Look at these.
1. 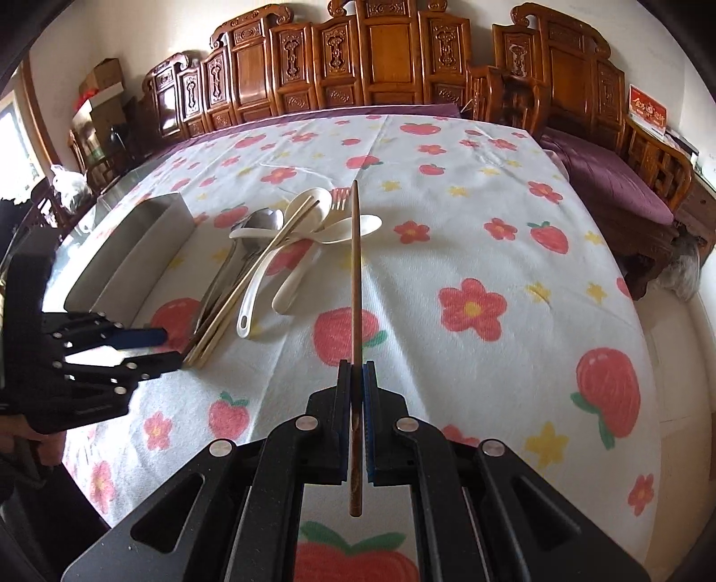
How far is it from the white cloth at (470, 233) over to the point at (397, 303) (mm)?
Measured point to point, the white cloth at (470, 233) and the point at (397, 303) are 113 millimetres apart.

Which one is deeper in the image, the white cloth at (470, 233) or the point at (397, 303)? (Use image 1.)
Between the white cloth at (470, 233) and the point at (397, 303), the one that lies farther from the camera is the white cloth at (470, 233).

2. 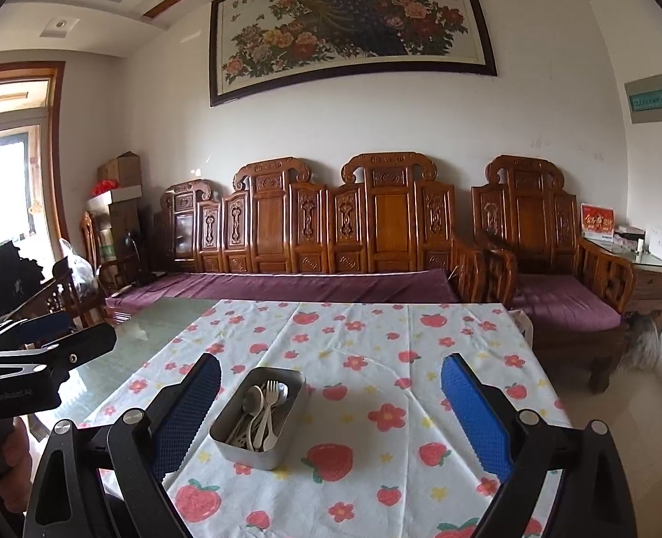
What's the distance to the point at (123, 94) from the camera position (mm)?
Measured from the camera, the point at (123, 94) is 1717 millimetres away.

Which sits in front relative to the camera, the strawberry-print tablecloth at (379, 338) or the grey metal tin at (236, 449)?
In the comparison between the strawberry-print tablecloth at (379, 338) and the grey metal tin at (236, 449), the closer to the camera is the grey metal tin.

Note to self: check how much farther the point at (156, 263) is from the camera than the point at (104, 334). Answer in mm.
The camera's distance to the point at (156, 263) is greater than its distance to the point at (104, 334) by 1798 millimetres.

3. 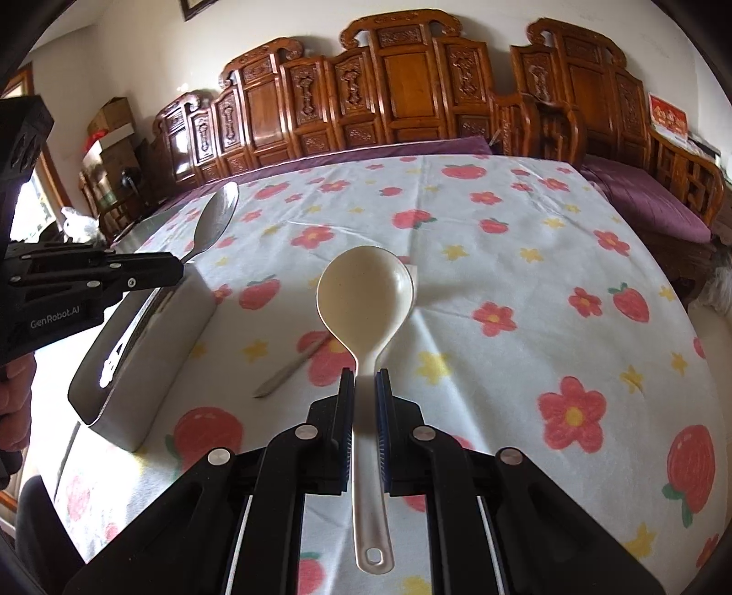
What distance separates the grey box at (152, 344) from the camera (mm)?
In this image, the depth of the grey box at (152, 344) is roughly 199 millimetres.

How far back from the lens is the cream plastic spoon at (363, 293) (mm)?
From the lens, the cream plastic spoon at (363, 293) is about 158 millimetres away.

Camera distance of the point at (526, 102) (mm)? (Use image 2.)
Along the camera's viewing axis, the point at (526, 102) is 1149 millimetres out.

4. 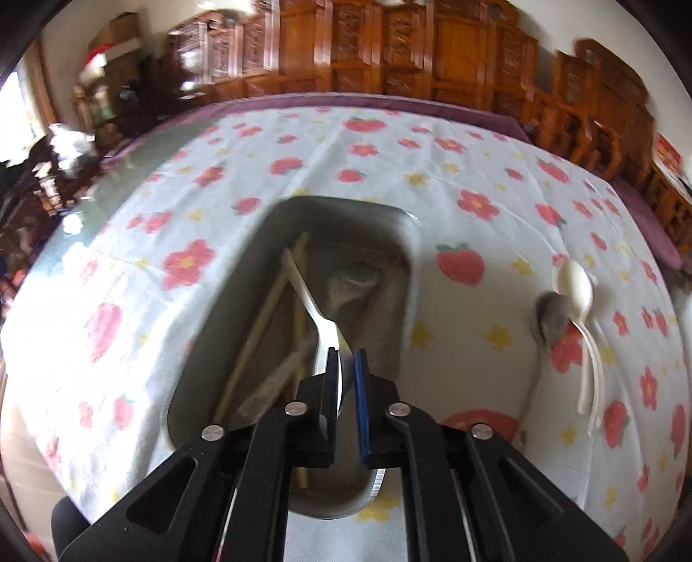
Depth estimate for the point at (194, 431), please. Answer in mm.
The image puts the point at (194, 431) at a depth of 135 millimetres.

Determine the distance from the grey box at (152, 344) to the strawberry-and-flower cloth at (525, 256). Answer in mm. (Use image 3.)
The estimated distance from the strawberry-and-flower cloth at (525, 256) to the grey box at (152, 344) is 366 millimetres.

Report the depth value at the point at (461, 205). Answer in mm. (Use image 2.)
The depth of the point at (461, 205) is 1441 millimetres.

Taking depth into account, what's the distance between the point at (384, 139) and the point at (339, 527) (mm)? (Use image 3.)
The distance separating the point at (384, 139) and the point at (339, 527) is roughly 1252 millimetres.

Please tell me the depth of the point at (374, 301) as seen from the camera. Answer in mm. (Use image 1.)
The point at (374, 301) is at a depth of 212 millimetres.

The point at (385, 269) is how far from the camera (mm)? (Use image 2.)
By my estimate, the point at (385, 269) is 1521 millimetres from the camera.

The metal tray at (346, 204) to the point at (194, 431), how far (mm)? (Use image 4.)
The metal tray at (346, 204) and the point at (194, 431) are 202 millimetres apart.

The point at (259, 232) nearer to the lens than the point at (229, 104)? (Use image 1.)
yep

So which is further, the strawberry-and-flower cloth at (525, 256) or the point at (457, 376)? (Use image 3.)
When the strawberry-and-flower cloth at (525, 256) and the point at (457, 376) are compared by camera distance, the farther is the strawberry-and-flower cloth at (525, 256).

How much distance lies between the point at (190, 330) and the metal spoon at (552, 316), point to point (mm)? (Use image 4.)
The distance of the point at (190, 330) from the metal spoon at (552, 316) is about 318 millimetres.

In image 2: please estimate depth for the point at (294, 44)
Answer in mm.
The point at (294, 44) appears at a camera distance of 1351 millimetres.

